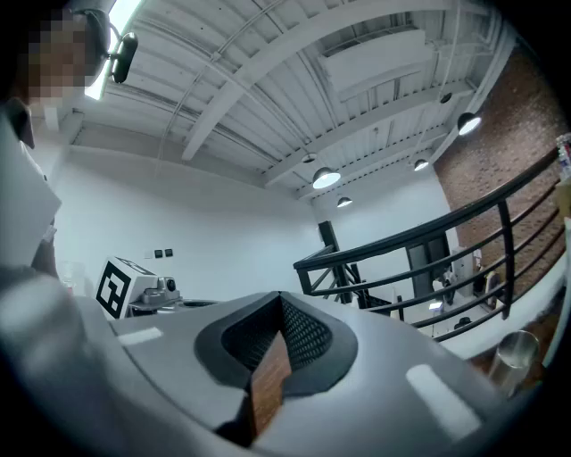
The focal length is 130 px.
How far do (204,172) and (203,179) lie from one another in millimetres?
140

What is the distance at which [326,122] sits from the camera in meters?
2.078

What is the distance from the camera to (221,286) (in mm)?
1818

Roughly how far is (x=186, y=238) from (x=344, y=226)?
5.722 meters

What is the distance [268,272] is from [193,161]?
2496mm

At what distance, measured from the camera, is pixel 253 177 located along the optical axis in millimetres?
3005

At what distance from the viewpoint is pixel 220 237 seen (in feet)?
6.662

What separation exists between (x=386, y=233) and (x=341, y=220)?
1995 mm

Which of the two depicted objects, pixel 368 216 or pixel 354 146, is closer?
pixel 354 146

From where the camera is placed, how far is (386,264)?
471.2cm

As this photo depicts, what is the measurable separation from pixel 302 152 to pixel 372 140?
2.013 meters

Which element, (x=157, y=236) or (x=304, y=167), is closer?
(x=157, y=236)

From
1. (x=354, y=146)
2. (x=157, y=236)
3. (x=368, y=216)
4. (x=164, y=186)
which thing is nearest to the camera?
(x=157, y=236)

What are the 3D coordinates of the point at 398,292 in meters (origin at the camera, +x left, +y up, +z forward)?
(-4.808, -2.742, 4.206)

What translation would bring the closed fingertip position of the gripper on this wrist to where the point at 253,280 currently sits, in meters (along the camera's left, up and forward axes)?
(0.497, -0.951, 2.235)

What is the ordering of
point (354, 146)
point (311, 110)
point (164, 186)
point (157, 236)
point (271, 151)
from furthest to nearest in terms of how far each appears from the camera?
point (354, 146)
point (271, 151)
point (311, 110)
point (164, 186)
point (157, 236)

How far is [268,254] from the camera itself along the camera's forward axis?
2.829 metres

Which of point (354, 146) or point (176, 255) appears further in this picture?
point (354, 146)

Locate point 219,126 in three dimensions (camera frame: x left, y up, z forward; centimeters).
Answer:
(93.3, 148.8, 165.0)

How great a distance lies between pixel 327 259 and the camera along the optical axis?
830 millimetres

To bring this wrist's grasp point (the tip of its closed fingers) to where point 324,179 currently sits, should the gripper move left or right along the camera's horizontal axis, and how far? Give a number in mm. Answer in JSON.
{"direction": "right", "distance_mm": 748}

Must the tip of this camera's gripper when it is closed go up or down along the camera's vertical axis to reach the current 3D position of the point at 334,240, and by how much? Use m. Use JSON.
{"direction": "down", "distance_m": 0.157}

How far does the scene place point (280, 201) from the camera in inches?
148.36

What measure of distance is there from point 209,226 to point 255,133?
1.709m

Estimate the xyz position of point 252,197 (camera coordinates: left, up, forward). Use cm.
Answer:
(61.9, 60.9, 286.5)

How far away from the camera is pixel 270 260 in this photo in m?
2.843

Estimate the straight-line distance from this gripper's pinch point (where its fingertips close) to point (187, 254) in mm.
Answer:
1917
